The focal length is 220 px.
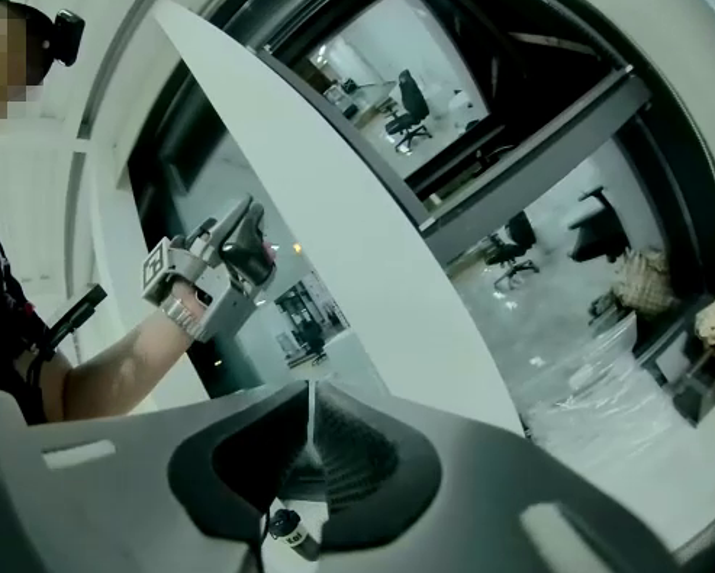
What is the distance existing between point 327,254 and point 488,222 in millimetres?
346

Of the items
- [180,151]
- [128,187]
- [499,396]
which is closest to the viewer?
[499,396]

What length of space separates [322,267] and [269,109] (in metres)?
0.182

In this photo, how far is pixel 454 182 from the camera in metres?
0.931

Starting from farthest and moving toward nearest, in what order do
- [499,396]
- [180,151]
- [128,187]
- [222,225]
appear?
[180,151], [128,187], [222,225], [499,396]

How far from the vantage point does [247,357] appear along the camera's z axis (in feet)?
2.689

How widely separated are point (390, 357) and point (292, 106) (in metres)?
0.251

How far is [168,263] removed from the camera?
208 mm

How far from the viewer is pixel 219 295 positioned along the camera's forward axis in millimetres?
227

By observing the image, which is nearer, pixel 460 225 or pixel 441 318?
pixel 441 318

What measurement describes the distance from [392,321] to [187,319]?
0.793 feet

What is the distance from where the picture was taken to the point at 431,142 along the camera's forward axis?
2893 millimetres

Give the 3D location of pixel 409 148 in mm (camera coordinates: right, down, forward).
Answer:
(897, -2175, 3137)

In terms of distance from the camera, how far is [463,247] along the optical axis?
0.402 m

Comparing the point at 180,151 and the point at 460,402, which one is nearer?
the point at 460,402

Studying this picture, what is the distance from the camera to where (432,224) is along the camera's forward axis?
40.3 centimetres

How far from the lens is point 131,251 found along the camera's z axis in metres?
0.566

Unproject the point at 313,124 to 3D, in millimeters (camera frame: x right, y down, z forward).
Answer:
(-35, -149, 168)

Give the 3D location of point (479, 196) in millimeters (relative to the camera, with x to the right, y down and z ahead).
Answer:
(229, -161, 368)

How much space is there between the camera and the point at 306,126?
0.170 m

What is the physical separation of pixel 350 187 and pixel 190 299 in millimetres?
232

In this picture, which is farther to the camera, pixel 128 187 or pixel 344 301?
pixel 128 187
